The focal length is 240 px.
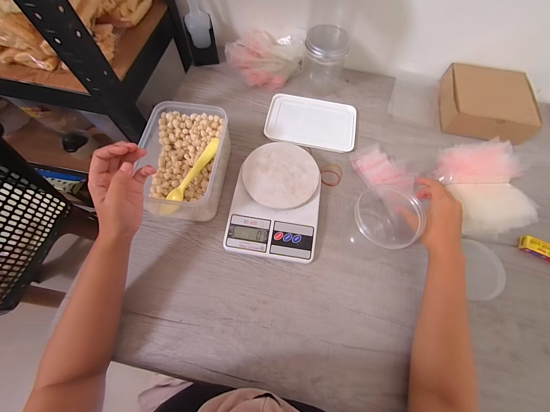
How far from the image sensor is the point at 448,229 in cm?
35.4

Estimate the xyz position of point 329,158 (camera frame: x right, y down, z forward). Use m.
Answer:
(0.114, -0.099, 0.495)

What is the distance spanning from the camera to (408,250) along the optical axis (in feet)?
1.391

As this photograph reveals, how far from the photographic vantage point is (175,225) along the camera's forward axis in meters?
0.424

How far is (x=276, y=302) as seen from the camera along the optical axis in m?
0.380

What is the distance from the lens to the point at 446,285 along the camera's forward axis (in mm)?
334

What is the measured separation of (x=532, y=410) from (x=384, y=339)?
22.4 centimetres

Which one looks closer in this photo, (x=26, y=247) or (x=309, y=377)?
(x=309, y=377)

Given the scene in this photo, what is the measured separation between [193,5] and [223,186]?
406mm

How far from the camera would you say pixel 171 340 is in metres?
0.355

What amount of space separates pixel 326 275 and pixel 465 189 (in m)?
0.316

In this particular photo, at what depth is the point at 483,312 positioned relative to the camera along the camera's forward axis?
389mm

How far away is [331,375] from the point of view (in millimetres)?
349

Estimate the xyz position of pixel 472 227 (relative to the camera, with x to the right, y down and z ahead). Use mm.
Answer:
(347, 38, 421)

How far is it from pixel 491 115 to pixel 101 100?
0.758 meters

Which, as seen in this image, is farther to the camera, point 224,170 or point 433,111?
point 433,111

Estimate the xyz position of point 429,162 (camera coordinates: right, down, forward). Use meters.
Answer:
(0.313, -0.088, 0.486)

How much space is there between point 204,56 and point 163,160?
0.324 m

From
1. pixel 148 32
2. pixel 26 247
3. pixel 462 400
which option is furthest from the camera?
pixel 26 247

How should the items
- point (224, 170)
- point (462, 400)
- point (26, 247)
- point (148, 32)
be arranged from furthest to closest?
point (26, 247), point (148, 32), point (224, 170), point (462, 400)

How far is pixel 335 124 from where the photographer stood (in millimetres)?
527

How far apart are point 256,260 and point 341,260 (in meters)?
0.147
